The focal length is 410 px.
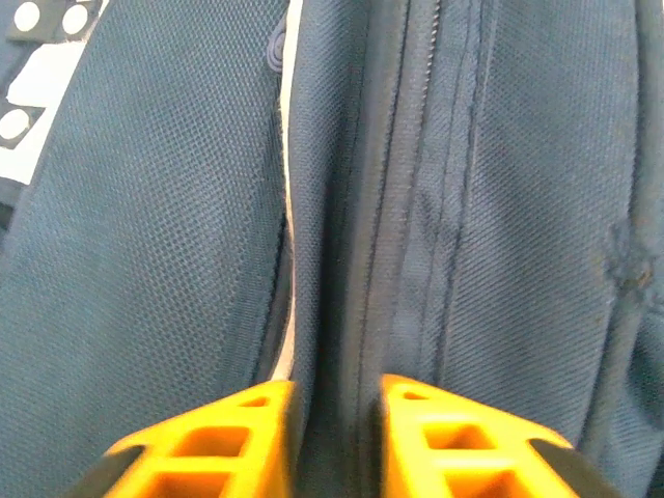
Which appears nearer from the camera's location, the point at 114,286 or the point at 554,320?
the point at 554,320

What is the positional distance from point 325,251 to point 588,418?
65 mm

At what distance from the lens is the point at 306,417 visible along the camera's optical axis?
0.293ft

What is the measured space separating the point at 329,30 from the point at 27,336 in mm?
131

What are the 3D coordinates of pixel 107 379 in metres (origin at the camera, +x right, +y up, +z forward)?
(-0.066, -0.040, 0.120)

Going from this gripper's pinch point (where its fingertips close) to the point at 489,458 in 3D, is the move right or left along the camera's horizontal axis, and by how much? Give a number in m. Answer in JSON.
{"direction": "right", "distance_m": 0.023}

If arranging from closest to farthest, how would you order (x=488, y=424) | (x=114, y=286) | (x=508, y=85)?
(x=488, y=424), (x=508, y=85), (x=114, y=286)

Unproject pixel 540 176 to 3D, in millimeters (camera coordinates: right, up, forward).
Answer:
(46, 15, 87)

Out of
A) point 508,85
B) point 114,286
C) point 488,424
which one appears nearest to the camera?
point 488,424

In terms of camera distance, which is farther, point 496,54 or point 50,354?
point 50,354

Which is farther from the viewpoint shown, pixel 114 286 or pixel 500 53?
pixel 114 286

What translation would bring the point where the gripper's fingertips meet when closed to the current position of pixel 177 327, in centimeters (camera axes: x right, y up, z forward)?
(-4.3, 1.1, 2.0)

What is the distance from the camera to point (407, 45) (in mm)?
80

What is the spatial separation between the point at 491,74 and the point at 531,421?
7.6 centimetres

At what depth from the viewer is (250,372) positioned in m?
0.111

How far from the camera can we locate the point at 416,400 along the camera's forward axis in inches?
3.04

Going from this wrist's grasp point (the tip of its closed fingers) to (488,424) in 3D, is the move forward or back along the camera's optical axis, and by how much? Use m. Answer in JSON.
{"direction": "back", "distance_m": 0.027}

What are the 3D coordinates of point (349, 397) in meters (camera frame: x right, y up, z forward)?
(0.004, -0.029, 0.078)

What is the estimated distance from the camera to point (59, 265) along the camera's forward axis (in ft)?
0.413

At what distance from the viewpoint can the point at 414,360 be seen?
0.086 metres

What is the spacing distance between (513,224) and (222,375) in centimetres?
8.4

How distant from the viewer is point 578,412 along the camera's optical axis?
8.2cm

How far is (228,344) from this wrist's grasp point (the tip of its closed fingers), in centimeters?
3.4

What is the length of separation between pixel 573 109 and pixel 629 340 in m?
0.050

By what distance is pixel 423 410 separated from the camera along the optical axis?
0.073 metres

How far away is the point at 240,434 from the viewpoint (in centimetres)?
7.1
